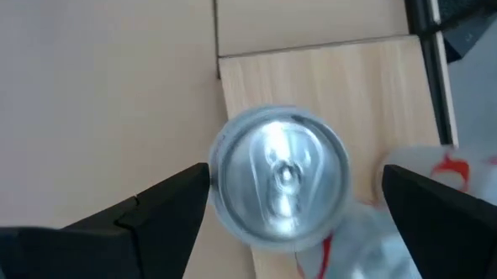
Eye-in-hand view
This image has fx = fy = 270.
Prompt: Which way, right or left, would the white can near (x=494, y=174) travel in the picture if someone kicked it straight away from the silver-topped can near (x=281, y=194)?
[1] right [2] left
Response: [1] right

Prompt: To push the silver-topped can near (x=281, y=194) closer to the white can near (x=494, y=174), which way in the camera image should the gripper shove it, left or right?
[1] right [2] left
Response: [1] right

